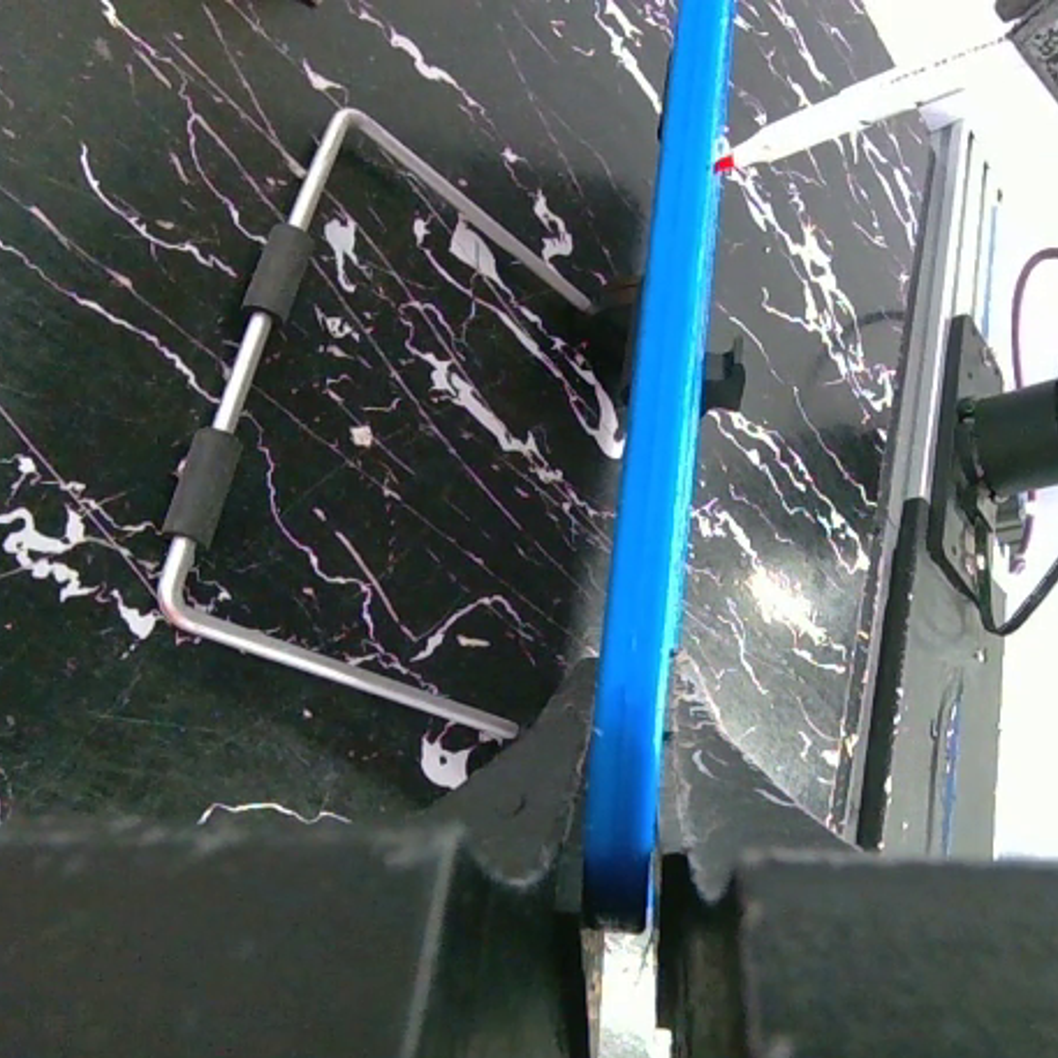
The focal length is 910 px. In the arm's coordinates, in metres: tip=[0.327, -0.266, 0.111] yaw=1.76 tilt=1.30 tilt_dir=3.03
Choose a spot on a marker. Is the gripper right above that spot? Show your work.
Marker: pixel (892, 93)
Spot straight below the gripper: (310, 727)
Gap right in the picture ≈ 0.062 m
Gap up in the picture ≈ 0.150 m
Picture right, in the arm's axes = (cos(yaw), sin(yaw)) = (cos(1.76), sin(1.76)) = (-0.188, 0.982)
Picture up, in the arm's axes = (-sin(yaw), cos(yaw)) = (-0.982, -0.188)
Move = gap right × picture right + gap up × picture up = 0.062 × (-0.188, 0.982) + 0.150 × (-0.982, -0.188) = (-0.159, 0.033) m
Target = tip + move = (0.327, -0.266) + (-0.159, 0.033) = (0.168, -0.233) m
Length of the move = √((-0.159)² + 0.033²) = 0.162 m
Lined up (within 0.02 m)? 0.162 ≥ 0.02, so no
